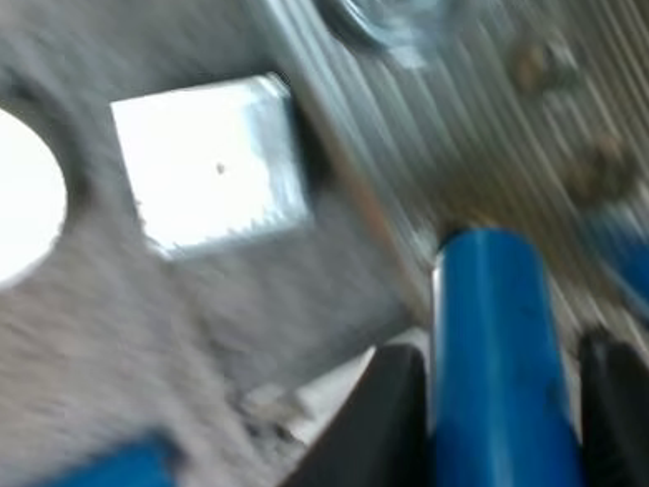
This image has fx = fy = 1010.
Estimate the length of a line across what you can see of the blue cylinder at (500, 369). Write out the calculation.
Actual size ≈ 1.4 cm
Opposite edges: (432, 369), (561, 369)
Size in the image = 561 - 432 = 129 px
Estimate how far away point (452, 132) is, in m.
0.232
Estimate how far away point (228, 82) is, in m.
0.280
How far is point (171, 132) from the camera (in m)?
0.252
